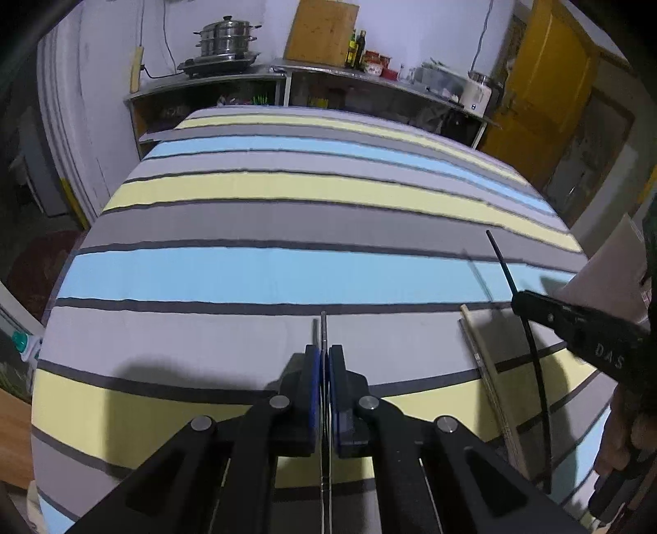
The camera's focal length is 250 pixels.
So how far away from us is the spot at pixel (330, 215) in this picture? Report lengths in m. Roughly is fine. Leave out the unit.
0.20
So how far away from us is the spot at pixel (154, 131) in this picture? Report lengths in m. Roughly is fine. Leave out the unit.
0.86
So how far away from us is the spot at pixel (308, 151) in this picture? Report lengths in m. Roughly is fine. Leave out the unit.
0.27
